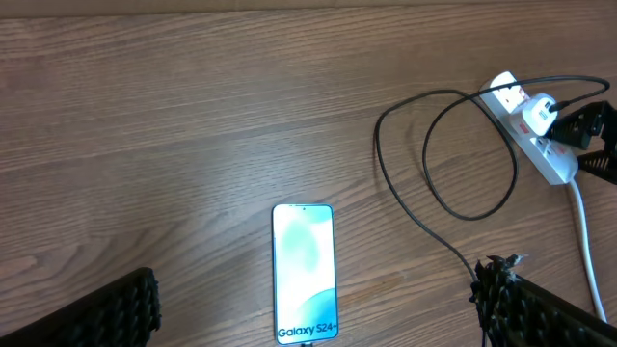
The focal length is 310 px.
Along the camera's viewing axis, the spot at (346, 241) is 40 centimeters out.
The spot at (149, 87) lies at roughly 36 centimeters from the camera.
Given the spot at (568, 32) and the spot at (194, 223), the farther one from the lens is the spot at (568, 32).
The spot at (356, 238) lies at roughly 41 centimeters from the camera.
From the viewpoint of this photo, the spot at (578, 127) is 43 centimeters away.
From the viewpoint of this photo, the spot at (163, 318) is 33 centimeters away.
